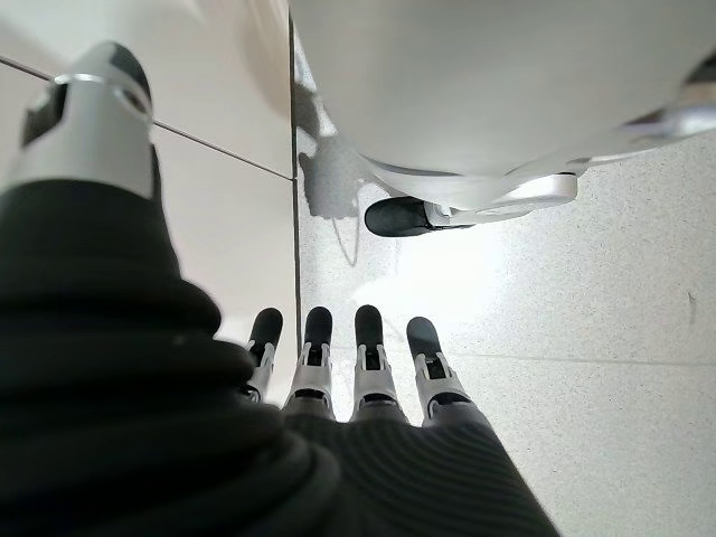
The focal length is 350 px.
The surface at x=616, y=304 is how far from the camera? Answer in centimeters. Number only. 55.6
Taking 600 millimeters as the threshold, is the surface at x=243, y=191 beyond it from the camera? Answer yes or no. No
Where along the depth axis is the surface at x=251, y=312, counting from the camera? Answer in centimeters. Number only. 38.9
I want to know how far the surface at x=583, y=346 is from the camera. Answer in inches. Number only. 22.4
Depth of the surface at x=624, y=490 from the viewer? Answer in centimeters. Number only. 57.6
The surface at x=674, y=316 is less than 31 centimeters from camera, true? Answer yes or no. No
